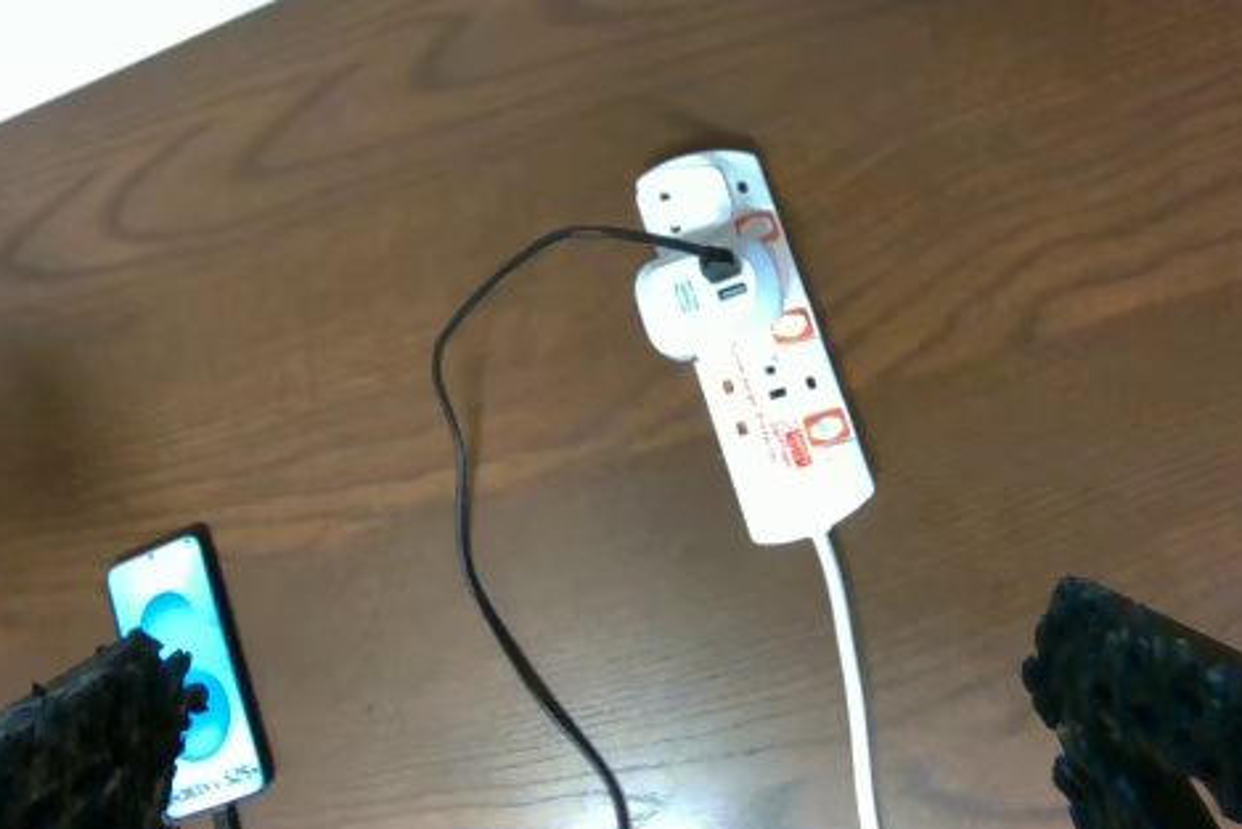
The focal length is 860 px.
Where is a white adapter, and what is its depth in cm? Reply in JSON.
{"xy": [729, 316], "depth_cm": 41.3}
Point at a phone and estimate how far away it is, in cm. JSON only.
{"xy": [165, 578], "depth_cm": 52.6}
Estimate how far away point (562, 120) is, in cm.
50.8
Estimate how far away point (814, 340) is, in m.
0.437
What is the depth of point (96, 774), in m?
0.082
